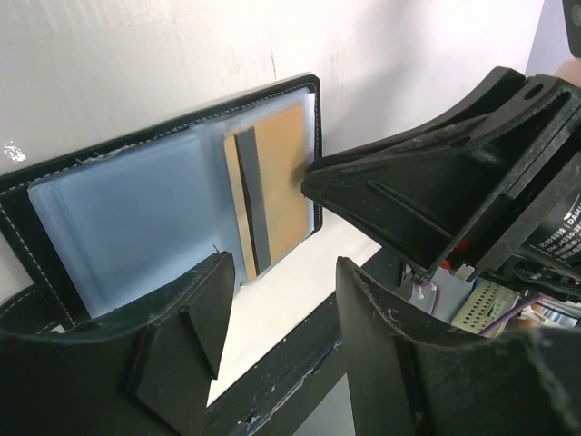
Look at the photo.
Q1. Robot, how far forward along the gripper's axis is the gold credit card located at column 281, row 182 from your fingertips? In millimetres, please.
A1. 59 mm.

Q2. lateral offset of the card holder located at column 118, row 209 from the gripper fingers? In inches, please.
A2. 2.5 in left.

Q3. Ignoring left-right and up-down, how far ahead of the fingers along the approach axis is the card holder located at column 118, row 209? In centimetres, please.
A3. 0.9 cm.

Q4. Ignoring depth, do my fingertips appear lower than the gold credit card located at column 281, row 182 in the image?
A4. Yes.

